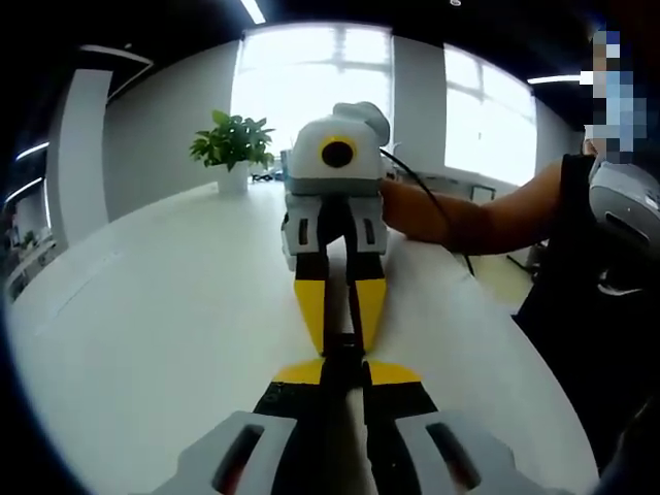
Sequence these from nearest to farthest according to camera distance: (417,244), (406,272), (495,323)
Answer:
(495,323) < (406,272) < (417,244)

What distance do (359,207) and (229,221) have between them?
0.35 m

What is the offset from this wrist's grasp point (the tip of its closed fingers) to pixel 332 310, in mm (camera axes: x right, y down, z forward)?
(-4, -6, 59)

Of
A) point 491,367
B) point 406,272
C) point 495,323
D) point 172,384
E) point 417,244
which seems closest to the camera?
point 172,384

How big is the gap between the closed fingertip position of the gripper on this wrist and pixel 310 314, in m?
0.03

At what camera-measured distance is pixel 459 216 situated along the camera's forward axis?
0.29m

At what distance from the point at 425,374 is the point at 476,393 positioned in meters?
0.04

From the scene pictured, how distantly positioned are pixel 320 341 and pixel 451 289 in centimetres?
15.9

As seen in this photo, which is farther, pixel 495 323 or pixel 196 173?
pixel 196 173

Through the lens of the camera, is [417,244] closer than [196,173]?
Yes

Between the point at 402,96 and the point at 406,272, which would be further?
the point at 402,96

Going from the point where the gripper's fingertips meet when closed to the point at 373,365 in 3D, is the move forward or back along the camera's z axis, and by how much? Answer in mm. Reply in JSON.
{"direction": "back", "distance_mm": 25}

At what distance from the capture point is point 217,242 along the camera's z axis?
12.27 inches

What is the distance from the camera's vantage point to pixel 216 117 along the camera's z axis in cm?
61.5

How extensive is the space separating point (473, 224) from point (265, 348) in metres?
0.33

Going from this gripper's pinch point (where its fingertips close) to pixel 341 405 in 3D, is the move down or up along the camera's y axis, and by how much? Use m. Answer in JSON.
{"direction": "down", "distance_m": 0.033}

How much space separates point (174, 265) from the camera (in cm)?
24.1

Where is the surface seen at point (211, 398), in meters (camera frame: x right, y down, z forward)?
(-0.079, 0.086, 0.097)

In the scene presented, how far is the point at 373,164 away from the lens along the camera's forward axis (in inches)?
6.62

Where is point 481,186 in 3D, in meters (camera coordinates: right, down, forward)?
(1.570, -0.814, 1.966)

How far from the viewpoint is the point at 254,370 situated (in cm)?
12.3

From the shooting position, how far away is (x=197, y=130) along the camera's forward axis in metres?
1.56

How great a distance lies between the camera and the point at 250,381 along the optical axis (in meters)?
0.12

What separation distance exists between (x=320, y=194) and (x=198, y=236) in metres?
0.28

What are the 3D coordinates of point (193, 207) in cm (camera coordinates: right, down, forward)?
(-46.4, -16.3, 56.6)

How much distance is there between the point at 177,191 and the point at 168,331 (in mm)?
2431

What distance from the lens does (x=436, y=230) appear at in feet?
0.99
